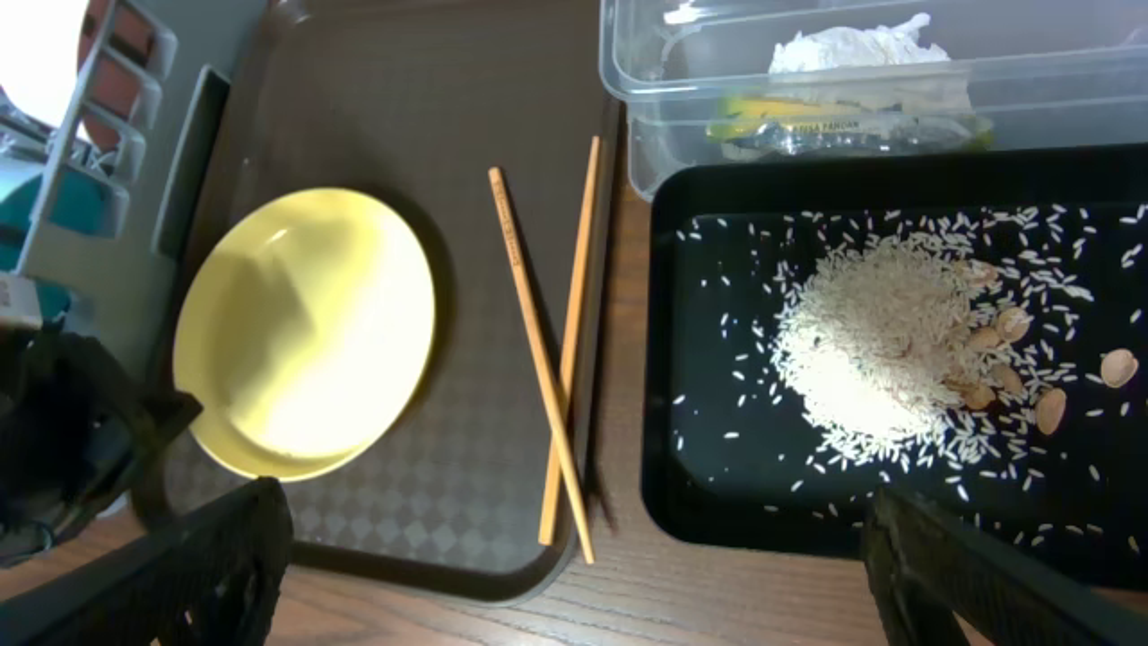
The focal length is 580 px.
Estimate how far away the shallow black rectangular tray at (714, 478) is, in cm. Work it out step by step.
Physical span ≈ 21.0 cm
Edges: (646, 366), (1098, 366)
Span in the image = 1098 − 646 = 452 px
Distance from the camera = focal length × physical span / span in the image = 580 × 21.0 / 452 = 26.9 cm
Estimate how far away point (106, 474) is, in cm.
26.2
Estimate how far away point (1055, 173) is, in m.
0.274
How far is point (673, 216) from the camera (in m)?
0.329
